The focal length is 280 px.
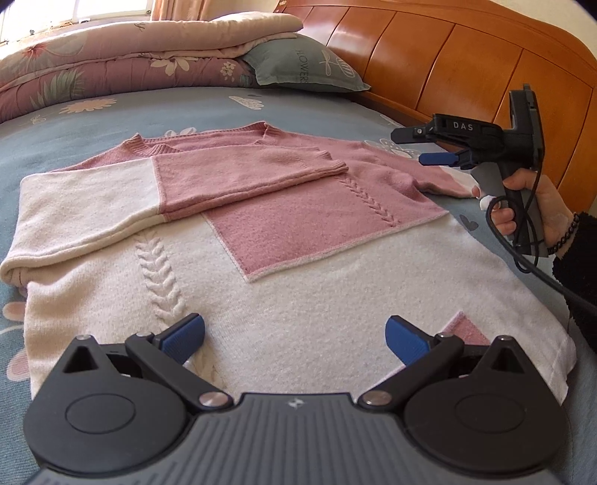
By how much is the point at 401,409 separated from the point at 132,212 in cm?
22.8

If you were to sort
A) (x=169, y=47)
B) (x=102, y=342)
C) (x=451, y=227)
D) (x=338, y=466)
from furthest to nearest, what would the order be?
1. (x=169, y=47)
2. (x=451, y=227)
3. (x=102, y=342)
4. (x=338, y=466)

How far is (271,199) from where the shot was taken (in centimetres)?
25.8

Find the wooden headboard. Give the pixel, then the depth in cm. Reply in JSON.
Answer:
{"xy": [466, 74], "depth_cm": 61.0}

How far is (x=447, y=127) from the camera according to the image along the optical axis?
211 mm

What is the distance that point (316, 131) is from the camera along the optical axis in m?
0.499

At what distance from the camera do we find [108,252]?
0.170 metres

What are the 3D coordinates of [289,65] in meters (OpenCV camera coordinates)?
(-0.019, -0.570, 0.712)

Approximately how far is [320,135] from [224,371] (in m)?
0.451

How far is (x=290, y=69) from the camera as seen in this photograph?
28.30 inches

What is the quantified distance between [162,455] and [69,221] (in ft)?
0.737

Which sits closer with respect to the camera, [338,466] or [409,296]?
[338,466]

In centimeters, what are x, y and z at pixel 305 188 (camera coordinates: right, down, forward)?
(1.0, -6.7, 29.0)

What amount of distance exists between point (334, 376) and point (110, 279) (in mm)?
152

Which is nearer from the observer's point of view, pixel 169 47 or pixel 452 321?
pixel 452 321

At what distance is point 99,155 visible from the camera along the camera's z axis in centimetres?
26.4

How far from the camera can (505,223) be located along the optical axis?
239 millimetres

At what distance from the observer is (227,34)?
0.669 m
